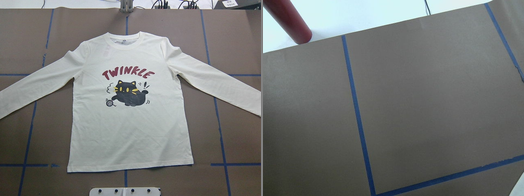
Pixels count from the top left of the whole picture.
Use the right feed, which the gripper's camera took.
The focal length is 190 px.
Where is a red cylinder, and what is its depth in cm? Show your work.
Position in the image: (287, 20)
Edge pixels: (280, 25), (297, 11)
Span in pixels = sqrt((297 - 280)^2 + (25 - 11)^2) = 22 px
True span ≈ 6.0 cm
Distance = focal length * true span / span in pixels = 190 * 6.0 / 22 = 51.8 cm
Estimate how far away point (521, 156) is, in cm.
39.9
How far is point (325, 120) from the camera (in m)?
0.43
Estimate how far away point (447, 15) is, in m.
0.51
